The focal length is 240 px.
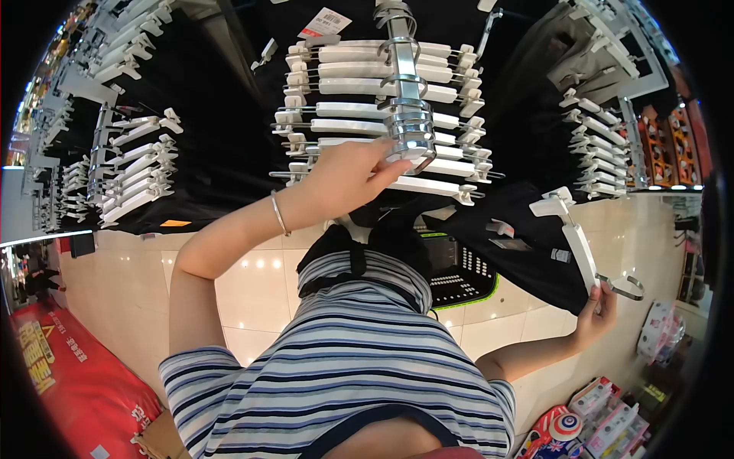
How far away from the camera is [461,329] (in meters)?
1.512

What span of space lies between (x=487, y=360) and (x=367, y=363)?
1.057 ft

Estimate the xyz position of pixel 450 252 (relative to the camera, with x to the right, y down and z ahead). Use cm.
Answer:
(58.0, 14.5, 145.5)

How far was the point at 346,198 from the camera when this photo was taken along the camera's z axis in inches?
8.96

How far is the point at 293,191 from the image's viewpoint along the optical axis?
22.8 cm

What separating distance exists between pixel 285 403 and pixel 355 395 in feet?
0.200

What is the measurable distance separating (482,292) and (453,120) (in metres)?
1.056

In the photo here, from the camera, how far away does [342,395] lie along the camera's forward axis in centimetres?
16.5

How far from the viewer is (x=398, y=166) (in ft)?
0.813

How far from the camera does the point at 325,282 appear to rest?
1.486 feet

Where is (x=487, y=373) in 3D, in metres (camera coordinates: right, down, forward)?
(0.238, 0.271, 0.338)

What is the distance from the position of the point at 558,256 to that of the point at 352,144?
0.353m

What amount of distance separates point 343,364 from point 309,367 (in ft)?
0.107

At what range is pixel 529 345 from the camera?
334 millimetres

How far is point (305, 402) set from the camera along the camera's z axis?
15.5cm

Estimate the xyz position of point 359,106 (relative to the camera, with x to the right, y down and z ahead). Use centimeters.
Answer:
(-0.3, -15.9, 27.4)

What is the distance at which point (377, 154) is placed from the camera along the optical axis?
0.724 feet
